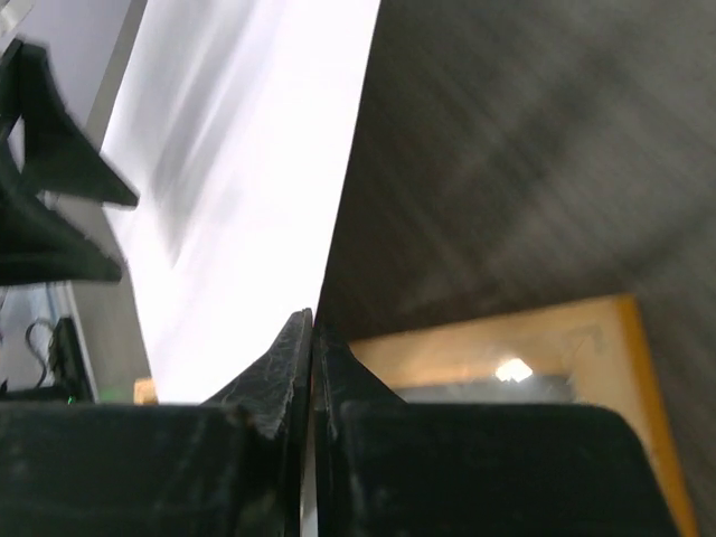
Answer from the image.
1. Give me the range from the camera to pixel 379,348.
Somewhere near 22.1 cm.
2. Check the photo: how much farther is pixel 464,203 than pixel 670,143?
It's 4.5 cm farther away.
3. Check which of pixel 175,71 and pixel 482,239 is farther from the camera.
Pixel 175,71 is deeper.
